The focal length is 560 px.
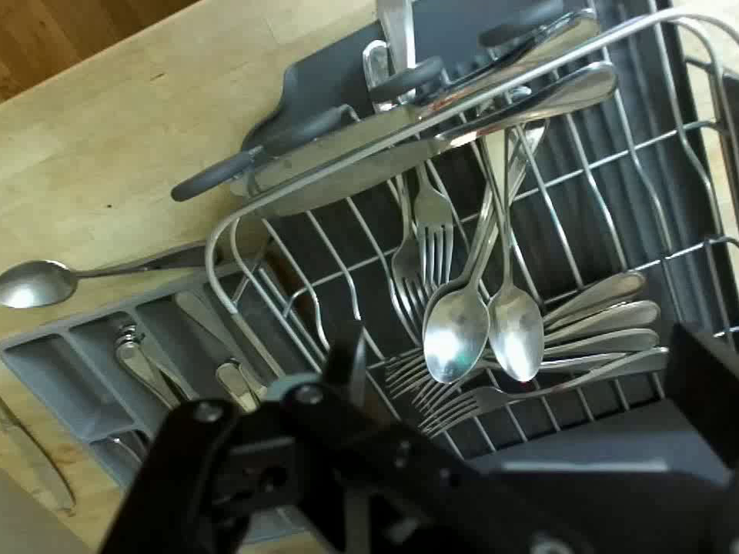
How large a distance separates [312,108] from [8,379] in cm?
41.7

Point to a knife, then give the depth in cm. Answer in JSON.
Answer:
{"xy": [11, 420], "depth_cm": 60.0}

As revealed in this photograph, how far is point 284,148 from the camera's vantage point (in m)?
0.367

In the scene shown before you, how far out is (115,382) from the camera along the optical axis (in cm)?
51.8

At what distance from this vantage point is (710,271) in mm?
397

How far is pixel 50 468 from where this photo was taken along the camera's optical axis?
0.636 m

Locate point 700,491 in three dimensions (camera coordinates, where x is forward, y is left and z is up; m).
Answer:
(0.087, -0.053, -0.034)

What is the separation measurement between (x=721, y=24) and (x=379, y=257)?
0.804 ft

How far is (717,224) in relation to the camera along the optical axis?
37.5 centimetres

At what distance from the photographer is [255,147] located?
40.0 cm

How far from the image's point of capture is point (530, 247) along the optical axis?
0.394 metres

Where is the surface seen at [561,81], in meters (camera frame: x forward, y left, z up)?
(0.326, -0.113, 0.115)

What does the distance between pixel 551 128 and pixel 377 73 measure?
116 mm

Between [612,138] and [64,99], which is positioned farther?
[64,99]

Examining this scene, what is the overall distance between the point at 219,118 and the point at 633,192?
296 mm

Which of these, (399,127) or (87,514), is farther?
(87,514)

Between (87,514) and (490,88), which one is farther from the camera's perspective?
(87,514)

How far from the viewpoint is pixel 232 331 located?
0.504 meters
